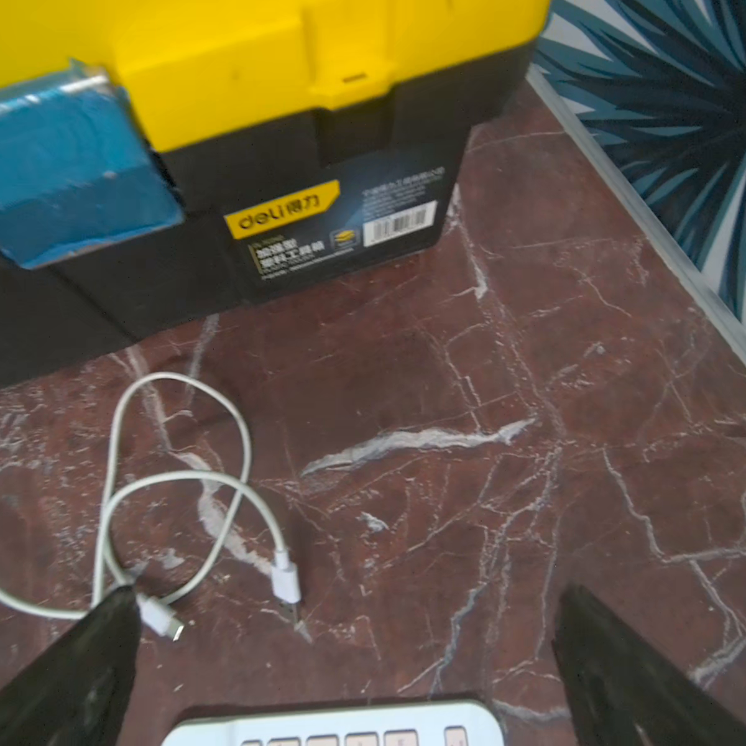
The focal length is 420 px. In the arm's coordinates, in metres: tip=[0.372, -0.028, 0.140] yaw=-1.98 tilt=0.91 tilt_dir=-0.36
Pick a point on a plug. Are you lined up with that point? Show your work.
Plug: pixel (158, 615)
Spot straight below the gripper: (361, 592)
Gap right in the image ≈ -0.095 m
Gap up in the image ≈ -0.010 m
Image right, in the arm's axes = (cos(yaw), sin(yaw)) = (cos(-1.98), sin(-1.98)) = (-0.398, -0.917)
Image up, in the arm's axes = (-sin(yaw), cos(yaw)) = (0.917, -0.398)
Move = gap right × image right + gap up × image up = -0.095 × (-0.398, -0.917) + (-0.010) × (0.917, -0.398) = (0.029, 0.091) m
Goal = tip + move = (0.372, -0.028) + (0.029, 0.091) = (0.401, 0.063) m
Distance to move = √(0.029² + 0.091²) = 0.096 m
Lined up (within 0.02 m)? 0.096 ≥ 0.02, so no
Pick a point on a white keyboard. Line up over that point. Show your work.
White keyboard: pixel (427, 723)
Spot straight below the gripper: (361, 592)
Gap right in the image ≈ 0.028 m
Gap up in the image ≈ -0.048 m
Image right, in the arm's axes = (cos(yaw), sin(yaw)) = (cos(-1.98), sin(-1.98)) = (-0.398, -0.917)
Image up, in the arm's axes = (-sin(yaw), cos(yaw)) = (0.917, -0.398)
Move = gap right × image right + gap up × image up = 0.028 × (-0.398, -0.917) + (-0.048) × (0.917, -0.398) = (-0.055, -0.007) m
Goal = tip + move = (0.372, -0.028) + (-0.055, -0.007) = (0.317, -0.035) m
Distance to move = √((-0.055)² + (-0.007)²) = 0.055 m
Lined up before moving (within 0.02 m)? 0.055 ≥ 0.02, so no
